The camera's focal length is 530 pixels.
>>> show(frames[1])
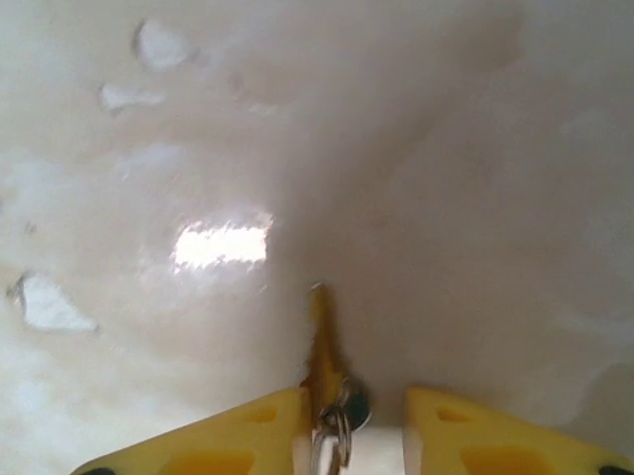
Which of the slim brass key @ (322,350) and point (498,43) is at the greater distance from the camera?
The slim brass key @ (322,350).

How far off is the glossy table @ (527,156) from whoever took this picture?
~69 mm.

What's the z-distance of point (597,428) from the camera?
~84 mm.

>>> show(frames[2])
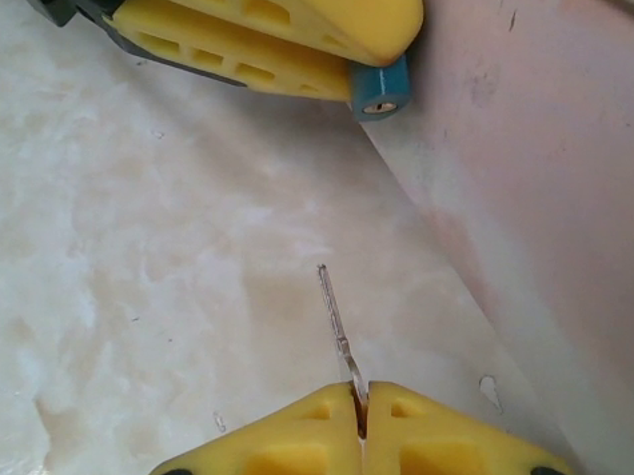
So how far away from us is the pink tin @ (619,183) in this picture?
~78 mm.

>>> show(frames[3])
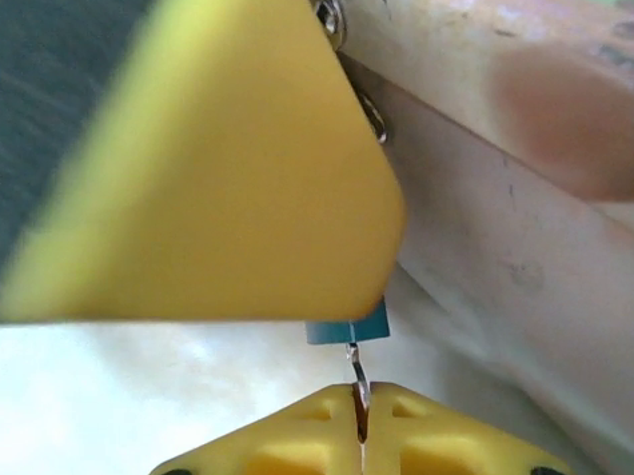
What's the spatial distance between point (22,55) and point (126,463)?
~127 mm.

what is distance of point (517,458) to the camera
~66 mm.

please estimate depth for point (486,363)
~124 mm.

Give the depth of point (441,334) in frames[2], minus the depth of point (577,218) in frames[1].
105 mm.

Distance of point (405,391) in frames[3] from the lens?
~88 mm.

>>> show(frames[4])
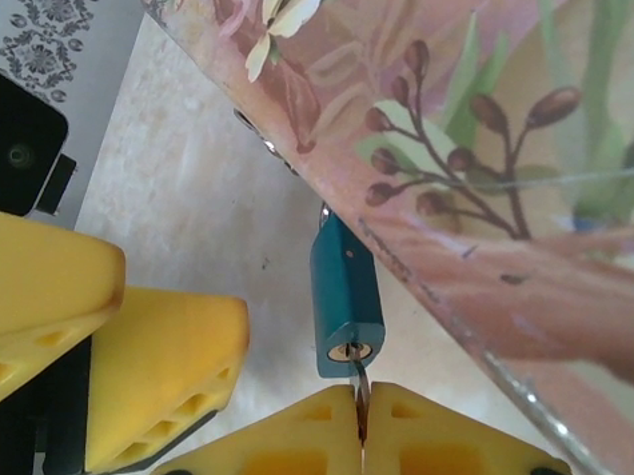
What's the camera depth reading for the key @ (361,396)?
~86 mm.

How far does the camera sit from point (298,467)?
~73 mm.

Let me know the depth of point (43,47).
~571 mm.

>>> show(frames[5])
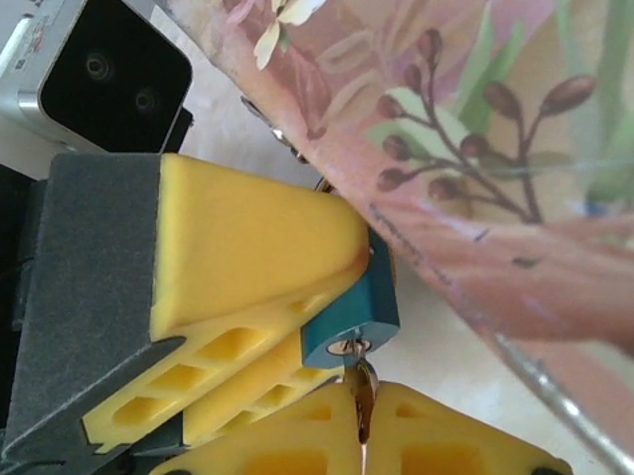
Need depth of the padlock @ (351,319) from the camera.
~97 mm.

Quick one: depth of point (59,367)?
~88 mm.

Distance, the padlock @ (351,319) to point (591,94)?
~59 mm.

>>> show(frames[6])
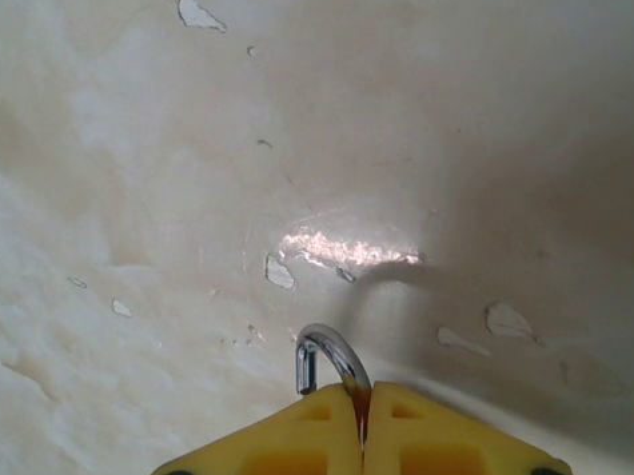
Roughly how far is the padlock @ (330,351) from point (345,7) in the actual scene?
~62 mm.

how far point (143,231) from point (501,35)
~92 mm.

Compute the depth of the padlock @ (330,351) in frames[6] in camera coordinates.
~101 mm.

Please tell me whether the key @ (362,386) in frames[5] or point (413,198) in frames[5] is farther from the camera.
The key @ (362,386) in frames[5].

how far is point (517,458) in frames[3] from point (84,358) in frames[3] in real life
~134 mm.

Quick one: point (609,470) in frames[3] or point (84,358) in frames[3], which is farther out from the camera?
Point (84,358) in frames[3].

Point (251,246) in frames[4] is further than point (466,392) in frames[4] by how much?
~112 mm.

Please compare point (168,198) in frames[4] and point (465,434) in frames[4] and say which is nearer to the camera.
Point (465,434) in frames[4].

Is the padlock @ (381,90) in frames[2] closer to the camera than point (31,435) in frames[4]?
Yes.

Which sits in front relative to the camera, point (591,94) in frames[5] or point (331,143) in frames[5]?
Point (591,94) in frames[5].

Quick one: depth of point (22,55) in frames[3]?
~34 mm.

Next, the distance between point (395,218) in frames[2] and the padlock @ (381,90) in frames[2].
~96 mm.

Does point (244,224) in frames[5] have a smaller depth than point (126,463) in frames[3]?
Yes.

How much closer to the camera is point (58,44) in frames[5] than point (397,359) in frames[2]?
31 mm.

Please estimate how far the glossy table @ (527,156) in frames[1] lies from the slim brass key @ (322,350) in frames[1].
~46 mm.

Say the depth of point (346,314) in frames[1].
~87 mm.

